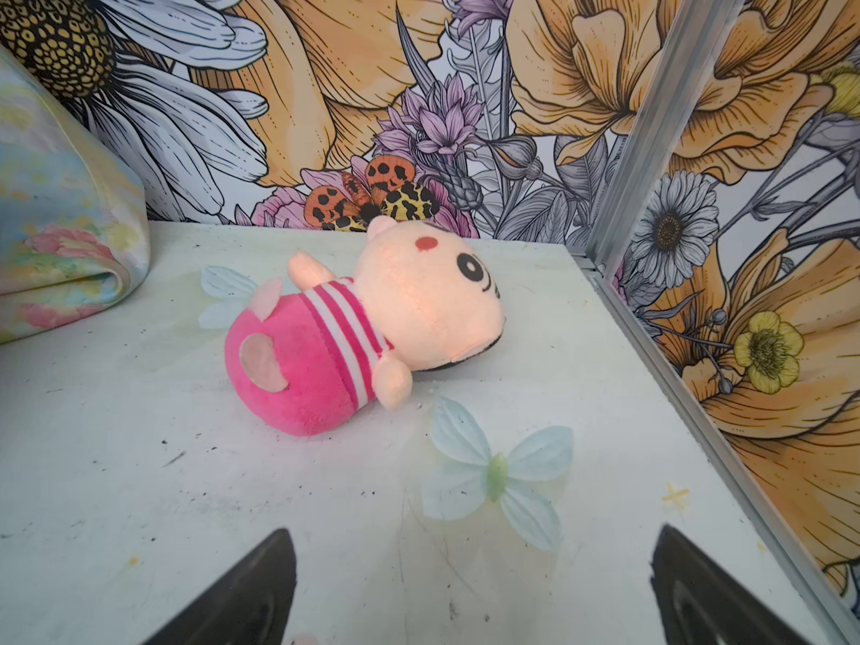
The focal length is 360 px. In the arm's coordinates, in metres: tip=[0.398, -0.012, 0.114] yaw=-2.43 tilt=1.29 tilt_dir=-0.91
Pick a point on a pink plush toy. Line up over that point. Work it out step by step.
Pink plush toy: at (328, 348)
Where the gripper would land: (434, 640)
Gap right in the image ≈ -0.072 m
Gap up in the image ≈ 0.111 m
Image right, in the arm's axes = (cos(yaw), sin(yaw)) = (cos(-2.43), sin(-2.43)) = (-0.757, -0.653)
Image up, in the arm's axes = (-sin(yaw), cos(yaw)) = (0.653, -0.757)
Move = gap right * image right + gap up * image up = -0.072 * (-0.757, -0.653) + 0.111 * (0.653, -0.757) = (0.127, -0.037) m
New position = tip + move = (0.398, -0.012) + (0.127, -0.037) = (0.525, -0.049) m
Length of the move = sqrt(0.127^2 + (-0.037)^2) = 0.132 m
Already lined up (within 0.02 m)? 0.132 >= 0.02, so no
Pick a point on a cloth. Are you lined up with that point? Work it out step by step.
Cloth: at (59, 238)
Where the gripper would land: (434, 640)
Gap right in the image ≈ -0.291 m
Gap up in the image ≈ 0.210 m
Image right, in the arm's axes = (cos(yaw), sin(yaw)) = (cos(-2.43), sin(-2.43)) = (-0.757, -0.653)
Image up, in the arm's axes = (-sin(yaw), cos(yaw)) = (0.653, -0.757)
Move = gap right * image right + gap up * image up = -0.291 * (-0.757, -0.653) + 0.210 * (0.653, -0.757) = (0.357, 0.031) m
New position = tip + move = (0.398, -0.012) + (0.357, 0.031) = (0.755, 0.019) m
Length of the move = sqrt(0.357^2 + 0.031^2) = 0.358 m
Lined up (within 0.02 m)? 0.358 >= 0.02, so no
